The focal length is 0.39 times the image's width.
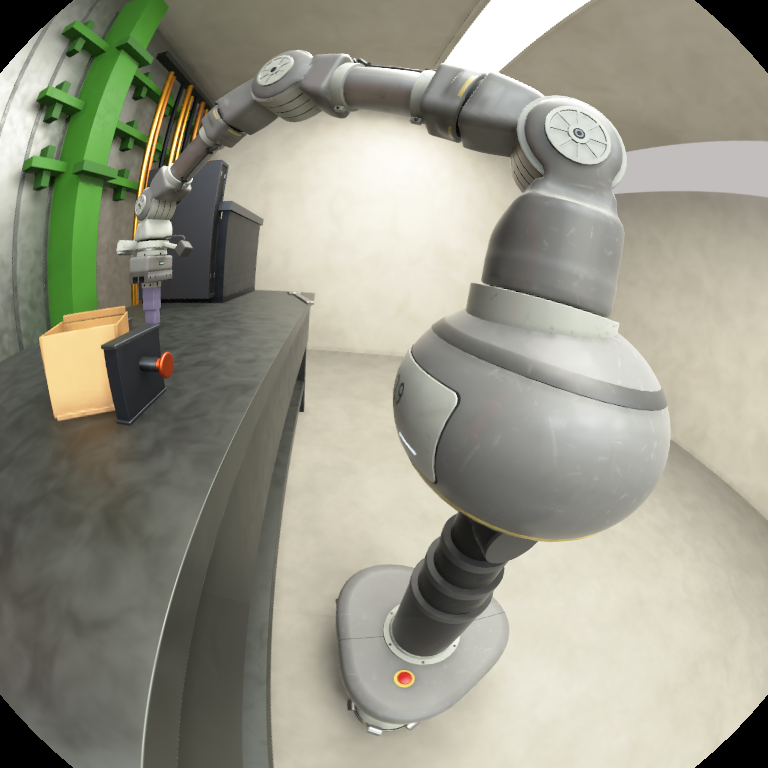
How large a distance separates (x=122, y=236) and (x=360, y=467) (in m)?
2.485

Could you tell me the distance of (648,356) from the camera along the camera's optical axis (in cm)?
277.1

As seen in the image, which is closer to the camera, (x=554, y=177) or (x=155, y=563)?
(x=155, y=563)

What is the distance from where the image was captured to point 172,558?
15.9 cm

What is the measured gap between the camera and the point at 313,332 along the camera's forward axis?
11.054ft

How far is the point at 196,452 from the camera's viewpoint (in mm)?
281

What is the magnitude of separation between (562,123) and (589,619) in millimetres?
1460

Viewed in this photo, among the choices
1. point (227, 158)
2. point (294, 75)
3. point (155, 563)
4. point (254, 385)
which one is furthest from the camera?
point (227, 158)

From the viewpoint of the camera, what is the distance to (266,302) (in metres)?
1.301

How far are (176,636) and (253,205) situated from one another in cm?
358.1

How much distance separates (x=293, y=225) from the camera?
2849mm

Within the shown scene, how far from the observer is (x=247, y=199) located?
262.3 cm

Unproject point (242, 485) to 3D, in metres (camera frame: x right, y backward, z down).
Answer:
(-0.226, -0.420, 0.162)

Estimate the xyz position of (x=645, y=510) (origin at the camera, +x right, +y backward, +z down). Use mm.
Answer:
(1733, -1303, 838)

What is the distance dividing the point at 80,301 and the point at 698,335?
537.7 centimetres

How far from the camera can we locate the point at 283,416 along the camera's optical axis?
3.040ft

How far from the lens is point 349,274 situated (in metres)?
3.176

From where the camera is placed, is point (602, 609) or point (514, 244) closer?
point (514, 244)

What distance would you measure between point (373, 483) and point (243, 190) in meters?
3.254

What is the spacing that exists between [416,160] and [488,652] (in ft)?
12.921

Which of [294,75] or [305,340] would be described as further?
[305,340]

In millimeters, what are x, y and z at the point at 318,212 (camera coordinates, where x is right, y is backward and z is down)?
(-718, -2838, -1879)

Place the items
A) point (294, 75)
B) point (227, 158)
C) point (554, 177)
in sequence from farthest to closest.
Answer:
1. point (227, 158)
2. point (294, 75)
3. point (554, 177)
